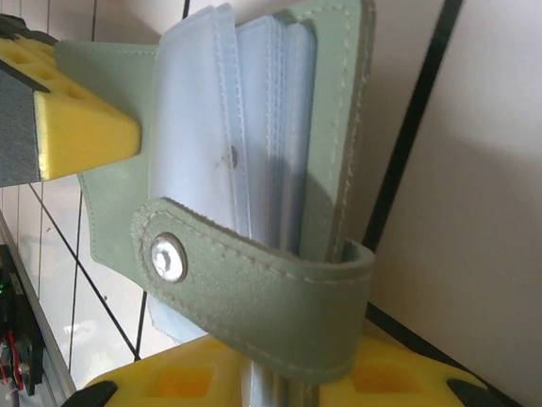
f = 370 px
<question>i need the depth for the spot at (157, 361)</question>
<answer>About 7 centimeters from the camera.</answer>
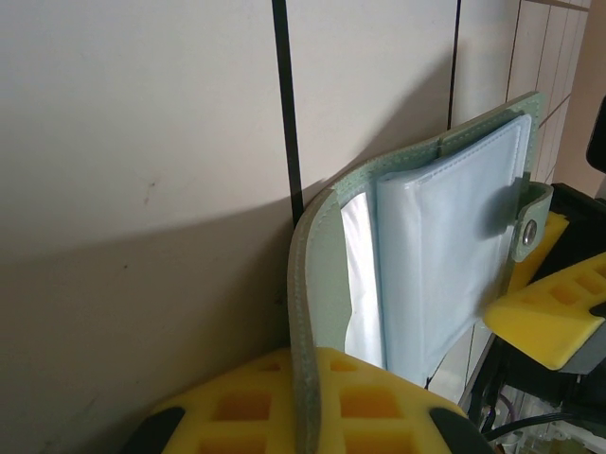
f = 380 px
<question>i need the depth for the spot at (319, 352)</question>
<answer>About 9 centimeters from the camera.</answer>
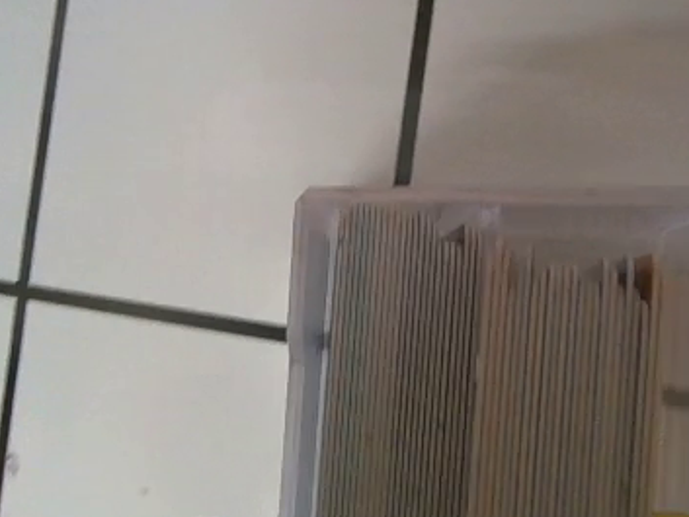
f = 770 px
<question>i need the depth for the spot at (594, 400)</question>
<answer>About 8 centimeters from the camera.</answer>
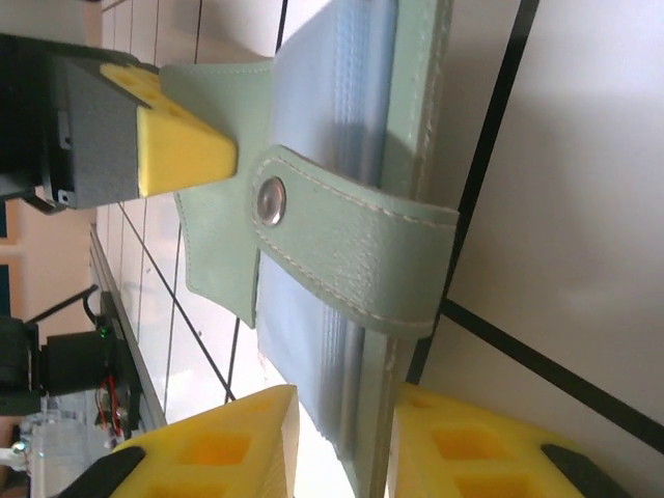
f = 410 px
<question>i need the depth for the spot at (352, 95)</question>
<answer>About 8 centimeters from the camera.</answer>
